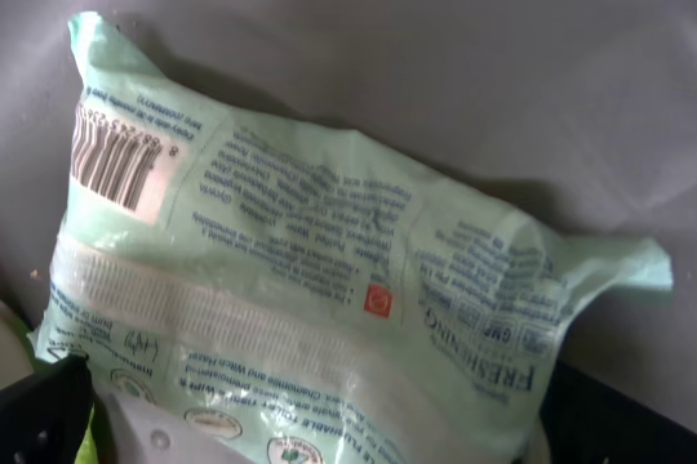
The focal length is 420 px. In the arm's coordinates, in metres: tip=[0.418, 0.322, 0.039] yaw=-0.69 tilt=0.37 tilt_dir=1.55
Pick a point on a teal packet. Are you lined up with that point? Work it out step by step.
Teal packet: at (306, 294)
Going straight down, the gripper lands at: (302, 381)
Gap right in the picture ≈ 0.003 m
Gap up in the picture ≈ 0.025 m
Picture right, in the arm's axes = (cos(yaw), sin(yaw)) = (cos(-0.69), sin(-0.69)) = (0.771, -0.637)
Picture up, in the arm's axes = (-sin(yaw), cos(yaw)) = (0.637, 0.771)
Move = gap right × picture right + gap up × picture up = 0.003 × (0.771, -0.637) + 0.025 × (0.637, 0.771) = (0.018, 0.017) m
New position = tip + move = (0.418, 0.322) + (0.018, 0.017) = (0.436, 0.339) m
Distance to move = √(0.018² + 0.017²) = 0.025 m
Lined up (within 0.02 m)? 0.025 ≥ 0.02, so no
